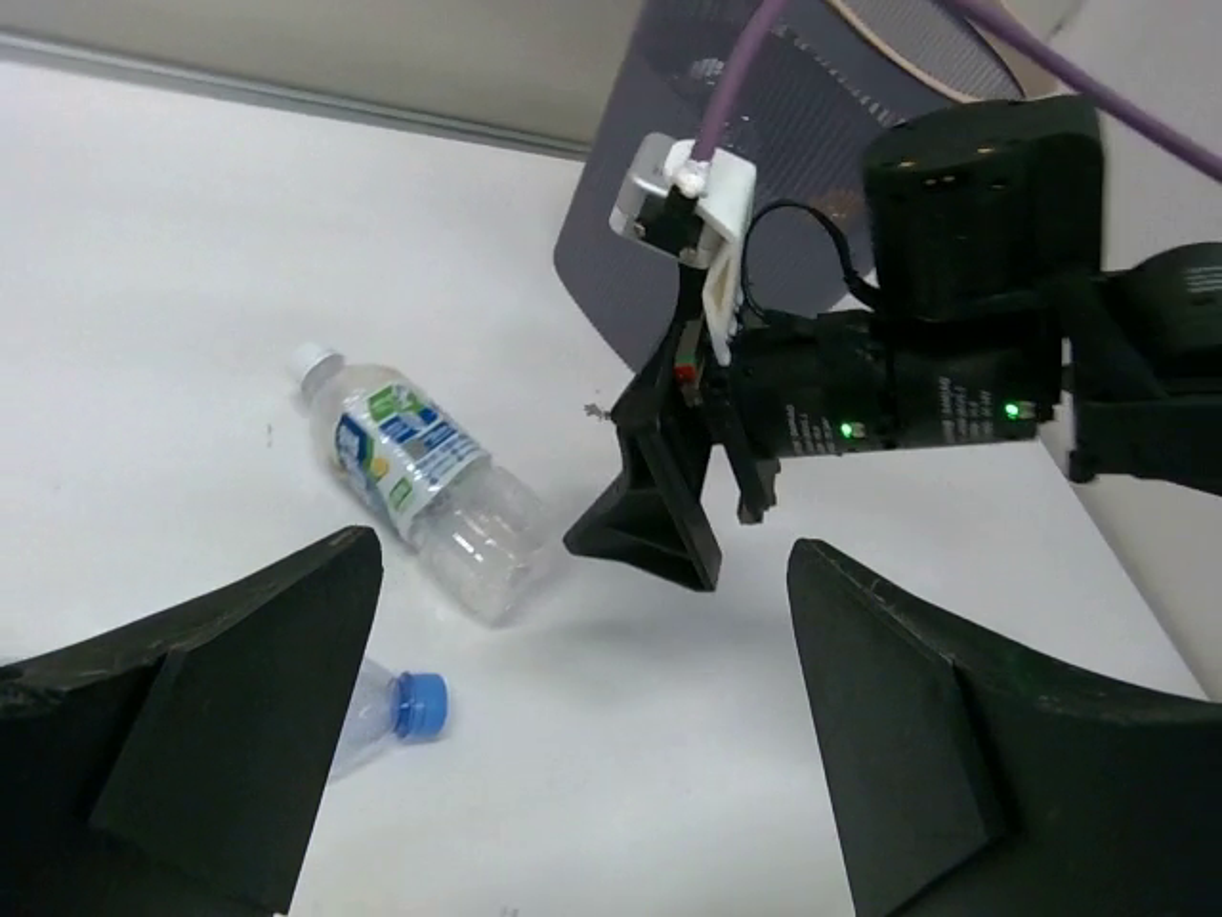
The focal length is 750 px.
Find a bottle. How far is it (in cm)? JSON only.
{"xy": [417, 469], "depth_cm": 41.2}
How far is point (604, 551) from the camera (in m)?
0.35
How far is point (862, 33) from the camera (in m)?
0.38
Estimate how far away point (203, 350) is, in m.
0.47
